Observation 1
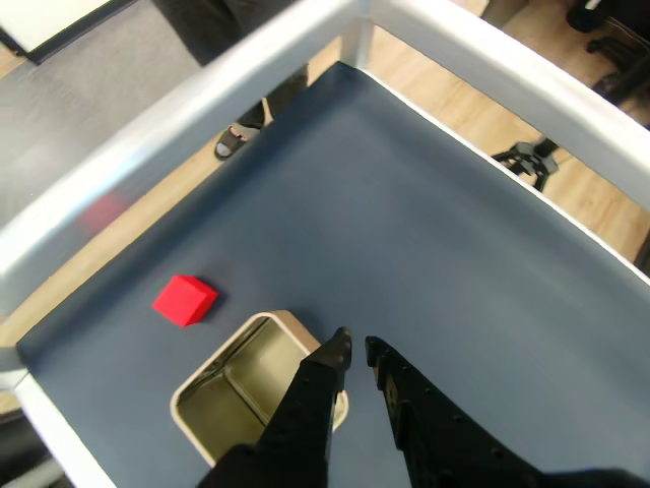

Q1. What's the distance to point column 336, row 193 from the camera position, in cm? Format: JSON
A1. {"result_cm": 21.3}

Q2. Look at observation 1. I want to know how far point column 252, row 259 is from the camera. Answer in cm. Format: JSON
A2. {"result_cm": 20.7}

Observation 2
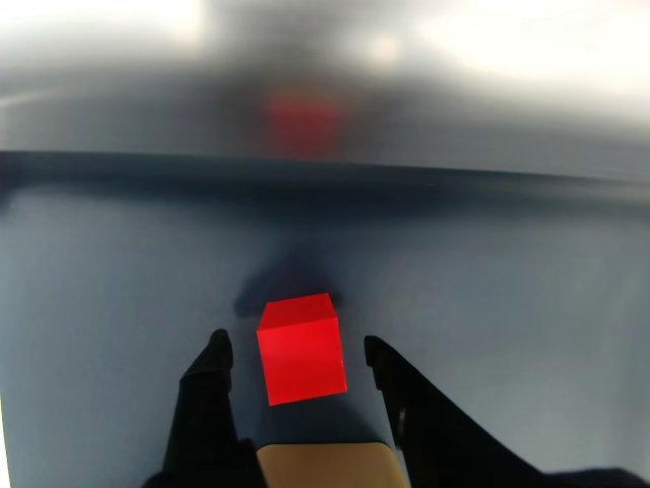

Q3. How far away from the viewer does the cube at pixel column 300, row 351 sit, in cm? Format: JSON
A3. {"result_cm": 10.3}

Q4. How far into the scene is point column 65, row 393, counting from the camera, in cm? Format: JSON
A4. {"result_cm": 12.8}

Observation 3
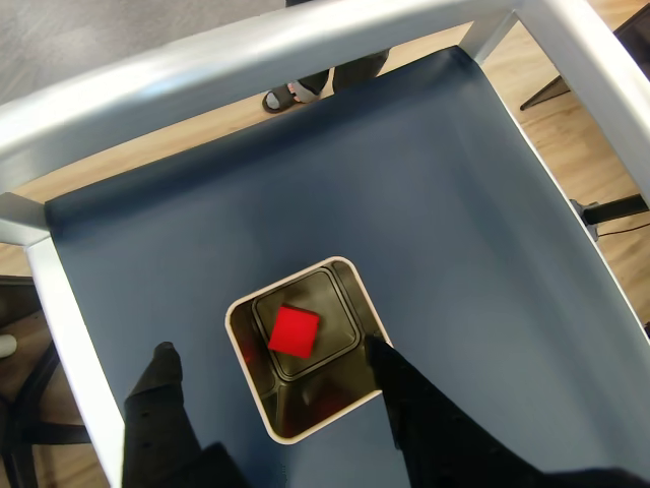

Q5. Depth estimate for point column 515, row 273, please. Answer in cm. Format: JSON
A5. {"result_cm": 21.6}

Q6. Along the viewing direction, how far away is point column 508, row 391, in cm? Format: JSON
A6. {"result_cm": 21.2}

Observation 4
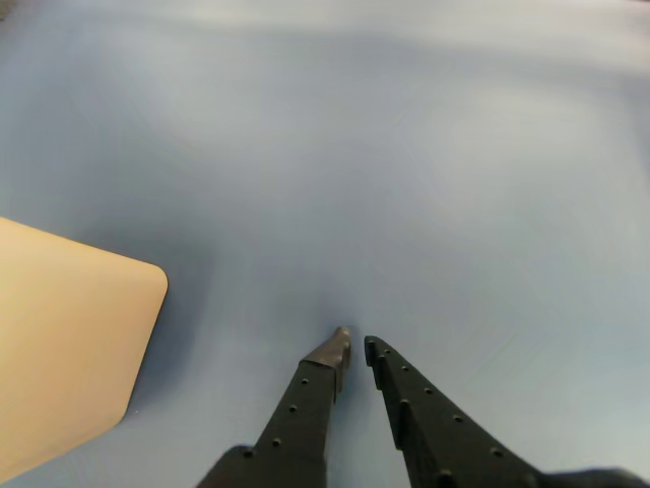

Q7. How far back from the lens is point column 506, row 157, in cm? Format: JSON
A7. {"result_cm": 13.3}

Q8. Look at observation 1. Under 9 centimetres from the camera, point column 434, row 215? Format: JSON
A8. {"result": false}

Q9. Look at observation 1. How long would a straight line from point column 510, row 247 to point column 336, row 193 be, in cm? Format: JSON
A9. {"result_cm": 15.3}

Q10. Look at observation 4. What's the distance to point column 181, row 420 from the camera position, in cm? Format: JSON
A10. {"result_cm": 11.8}

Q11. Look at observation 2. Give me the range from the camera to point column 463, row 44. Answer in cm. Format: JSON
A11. {"result_cm": 12.8}

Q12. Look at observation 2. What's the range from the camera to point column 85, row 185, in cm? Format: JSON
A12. {"result_cm": 11.9}

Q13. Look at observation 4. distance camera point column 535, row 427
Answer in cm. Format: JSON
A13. {"result_cm": 11.5}

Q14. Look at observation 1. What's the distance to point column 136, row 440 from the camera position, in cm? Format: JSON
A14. {"result_cm": 19.5}

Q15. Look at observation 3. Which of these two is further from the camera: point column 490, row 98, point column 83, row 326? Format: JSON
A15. {"result": "point column 490, row 98"}

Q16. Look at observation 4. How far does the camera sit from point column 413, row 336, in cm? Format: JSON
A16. {"result_cm": 12.1}

